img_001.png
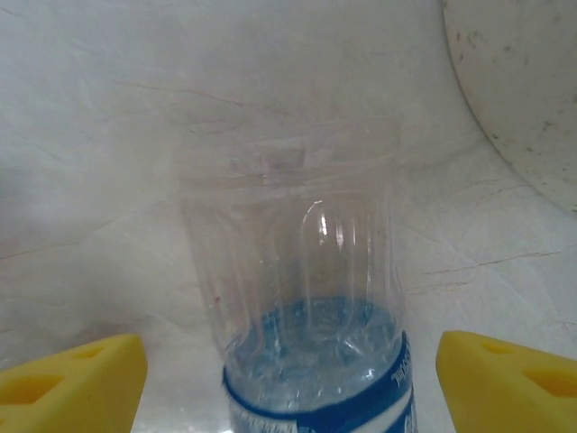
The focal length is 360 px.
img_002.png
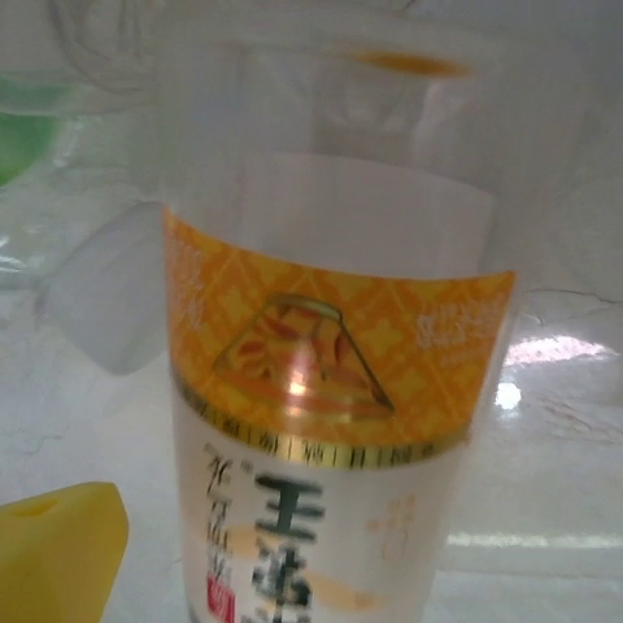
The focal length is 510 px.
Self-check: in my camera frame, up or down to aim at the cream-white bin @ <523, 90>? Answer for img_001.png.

up

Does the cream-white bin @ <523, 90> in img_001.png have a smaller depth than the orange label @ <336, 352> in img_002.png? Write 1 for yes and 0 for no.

0

